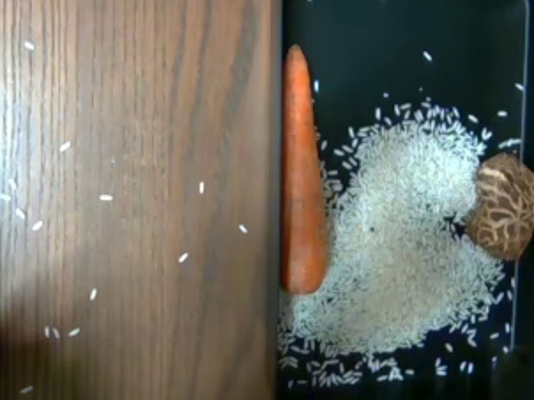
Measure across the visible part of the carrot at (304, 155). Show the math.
True size ≈ 12.5 cm
Edge pixels: (303, 293), (305, 62)
Apparent size = √((305 - 303)² + (293 - 62)²) = 231 px
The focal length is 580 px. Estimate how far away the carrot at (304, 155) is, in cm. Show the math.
Depth = focal length × true size / apparent size = 580 × 12.5 / 231 = 31.4 cm
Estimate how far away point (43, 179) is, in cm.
30.6
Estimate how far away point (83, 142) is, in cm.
30.9
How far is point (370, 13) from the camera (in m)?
0.33
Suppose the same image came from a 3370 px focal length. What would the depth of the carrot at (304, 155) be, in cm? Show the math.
Depth = focal length × true size / apparent size = 3370 × 12.5 / 231 = 182.4 cm
